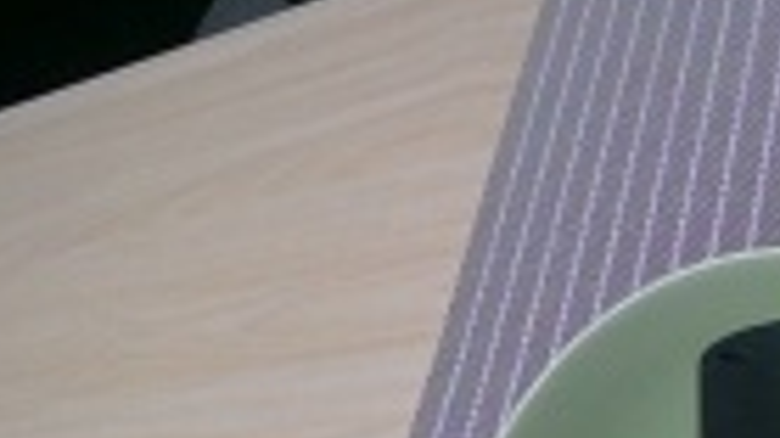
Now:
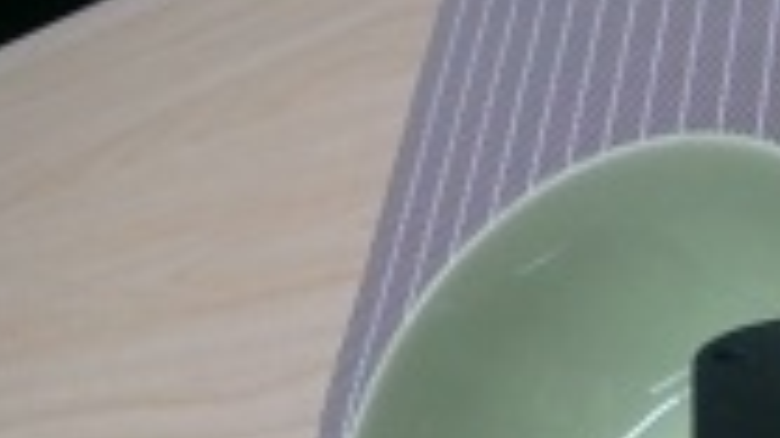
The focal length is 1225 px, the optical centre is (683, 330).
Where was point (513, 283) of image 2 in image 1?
[623, 368]
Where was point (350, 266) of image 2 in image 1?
[428, 328]
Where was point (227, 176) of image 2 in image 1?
[301, 232]
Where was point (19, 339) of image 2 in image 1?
[87, 376]
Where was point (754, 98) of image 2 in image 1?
out of view
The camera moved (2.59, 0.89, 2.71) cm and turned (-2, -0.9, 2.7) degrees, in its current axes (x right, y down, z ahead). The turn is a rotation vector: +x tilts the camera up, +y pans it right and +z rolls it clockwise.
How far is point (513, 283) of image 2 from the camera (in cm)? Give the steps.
Same point in image 1: (623, 368)
Lens distortion: small
Corrected for the turn = (623, 368) rotated by (2, 0.9, -2.7) degrees = (643, 328)
Shift in x = 643 - 513 = 130 px
Pixels from centre = 643 - 683 = -40 px
Depth = (focal length × move right - pixels from centre × move ahead) / shift = (1225 × 2.59 - (-40) × 2.71) / 130 = (3172.75 - (-108.4)) / 130 = 3281.15 / 130 = 25.2 cm
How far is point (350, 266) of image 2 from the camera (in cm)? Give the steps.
Same point in image 1: (428, 328)
Lens distortion: small
Corrected for the turn = (428, 328) rotated by (2, 0.9, -2.7) degrees = (447, 297)
Shift in x = 447 - 350 = 97 px
Pixels from centre = 447 - 683 = -236 px
Depth = (focal length × move right - pixels from centre × move ahead) / shift = (1225 × 2.59 - (-236) × 2.71) / 97 = (3172.75 - (-639.56)) / 97 = 3812.31 / 97 = 39.3 cm
